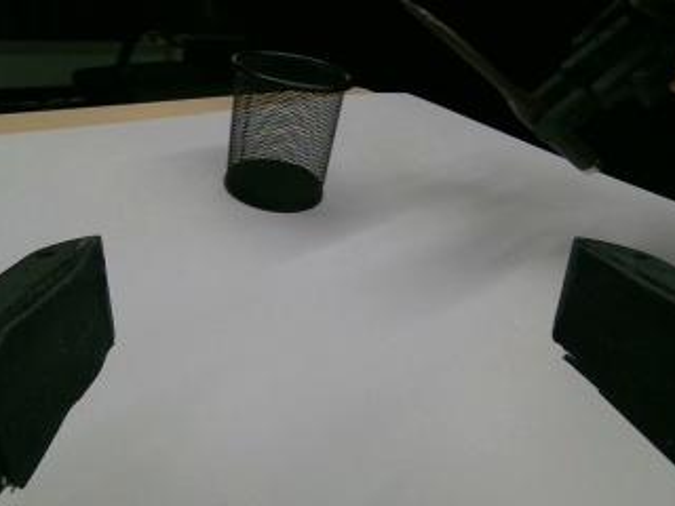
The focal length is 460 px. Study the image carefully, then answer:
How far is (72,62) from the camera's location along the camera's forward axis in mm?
1453

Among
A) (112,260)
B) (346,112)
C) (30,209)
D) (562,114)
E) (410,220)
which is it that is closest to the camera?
(112,260)

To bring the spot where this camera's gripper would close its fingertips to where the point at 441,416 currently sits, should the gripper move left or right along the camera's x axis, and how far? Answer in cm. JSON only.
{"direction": "right", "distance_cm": 4.9}

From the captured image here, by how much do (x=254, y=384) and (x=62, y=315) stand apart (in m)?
0.155

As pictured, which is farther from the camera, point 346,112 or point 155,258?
point 346,112

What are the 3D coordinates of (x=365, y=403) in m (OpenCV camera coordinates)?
(0.014, 0.073, 0.224)

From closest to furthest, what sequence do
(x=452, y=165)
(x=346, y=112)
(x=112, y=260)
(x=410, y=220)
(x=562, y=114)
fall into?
(x=112, y=260)
(x=562, y=114)
(x=410, y=220)
(x=452, y=165)
(x=346, y=112)

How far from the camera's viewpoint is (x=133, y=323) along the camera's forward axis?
230 mm

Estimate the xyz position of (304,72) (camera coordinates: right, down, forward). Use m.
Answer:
(-0.026, -0.144, 0.365)

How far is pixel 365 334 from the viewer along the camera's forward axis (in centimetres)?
26.4

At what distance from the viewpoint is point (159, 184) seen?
351mm

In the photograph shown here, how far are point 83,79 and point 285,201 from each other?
1.069m

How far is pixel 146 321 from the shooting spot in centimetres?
23.3

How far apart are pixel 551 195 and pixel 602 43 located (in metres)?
0.193

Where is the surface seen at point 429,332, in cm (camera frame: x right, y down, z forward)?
(5.4, 4.7, 27.8)

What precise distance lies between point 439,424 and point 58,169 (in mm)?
322

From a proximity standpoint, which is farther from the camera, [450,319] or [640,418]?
[450,319]

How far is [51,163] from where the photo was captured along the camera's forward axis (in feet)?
1.119

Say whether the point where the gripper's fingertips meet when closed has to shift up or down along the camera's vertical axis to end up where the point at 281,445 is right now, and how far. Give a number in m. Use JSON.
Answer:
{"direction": "down", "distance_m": 0.081}

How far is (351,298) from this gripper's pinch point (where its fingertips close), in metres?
0.179

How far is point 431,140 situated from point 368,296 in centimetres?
34.3

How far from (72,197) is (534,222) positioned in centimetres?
39.3

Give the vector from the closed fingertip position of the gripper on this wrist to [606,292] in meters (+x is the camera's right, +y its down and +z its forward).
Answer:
(0.047, 0.005, -0.026)

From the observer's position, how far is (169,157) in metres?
0.393

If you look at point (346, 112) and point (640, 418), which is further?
point (346, 112)

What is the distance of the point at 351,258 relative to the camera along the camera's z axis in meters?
0.324

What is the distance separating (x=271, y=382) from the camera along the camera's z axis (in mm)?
221
